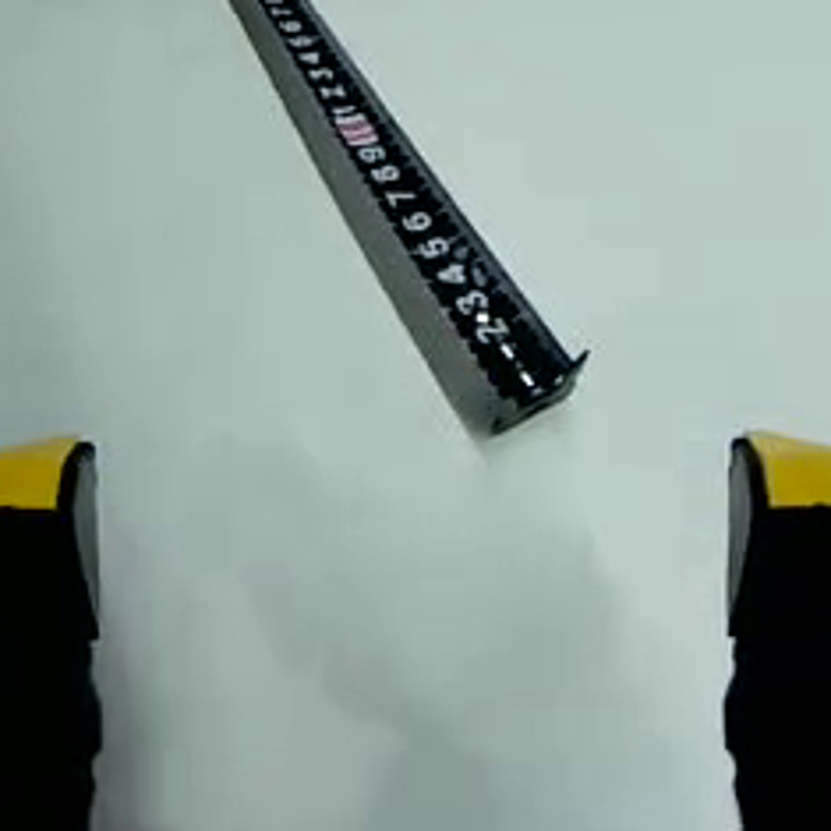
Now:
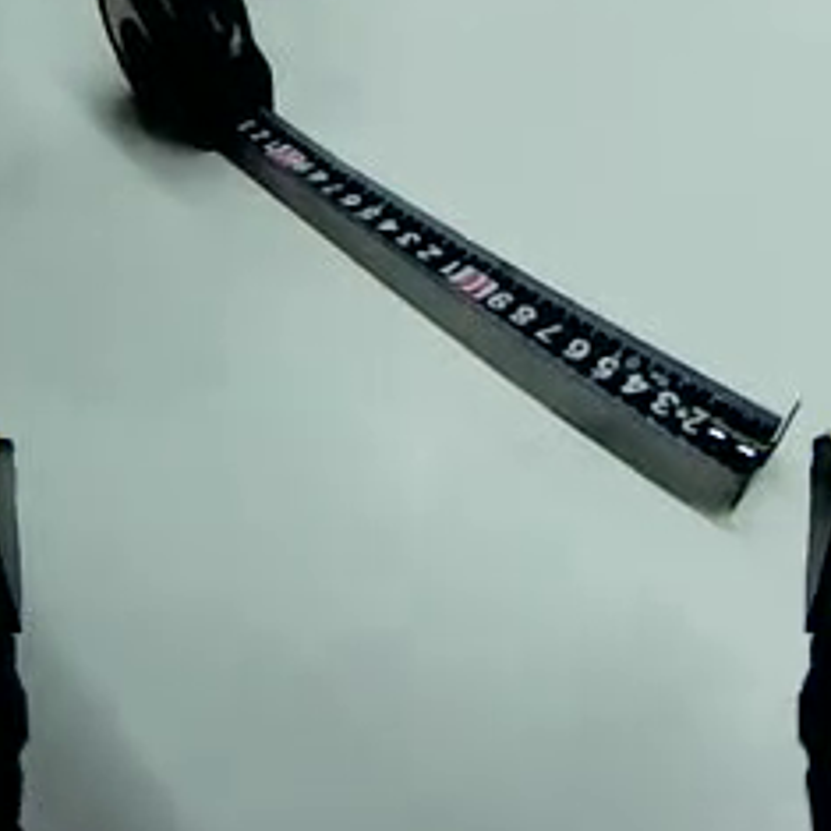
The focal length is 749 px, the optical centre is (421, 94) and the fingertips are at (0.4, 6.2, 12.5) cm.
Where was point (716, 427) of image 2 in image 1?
[508, 345]
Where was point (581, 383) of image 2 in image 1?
[401, 255]
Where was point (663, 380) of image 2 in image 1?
[480, 279]
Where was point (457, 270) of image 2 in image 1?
[349, 114]
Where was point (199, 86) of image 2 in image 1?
out of view
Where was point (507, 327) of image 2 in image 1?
[364, 180]
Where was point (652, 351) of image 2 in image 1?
[482, 248]
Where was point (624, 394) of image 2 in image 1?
[436, 279]
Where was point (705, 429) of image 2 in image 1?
[498, 343]
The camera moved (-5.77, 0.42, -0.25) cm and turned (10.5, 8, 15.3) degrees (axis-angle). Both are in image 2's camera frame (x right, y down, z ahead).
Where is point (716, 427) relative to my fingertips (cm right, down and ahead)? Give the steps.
In image 1: (508, 345)
Lens distortion: too large to triangulate
Depth by eye ≈ 16.4 cm
Right of the camera ≈ 7.4 cm
Down from the camera ≈ 8.4 cm
Offset = (right, down, depth) − fingertips = (7.4, 8.4, 16.4) − (0.4, 6.2, 12.5) = (7.0, 2.2, 3.9) cm
Between the fingers? no
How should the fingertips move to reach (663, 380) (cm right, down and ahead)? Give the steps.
In image 1: (480, 279)
Lens distortion: too large to triangulate
Depth by eye ≈ 17.9 cm
Right of the camera ≈ 6.3 cm
Down from the camera ≈ 7.5 cm
Offset = (right, down, depth) − fingertips = (6.3, 7.5, 17.9) − (0.4, 6.2, 12.5) = (5.9, 1.3, 5.4) cm
Between the fingers? no
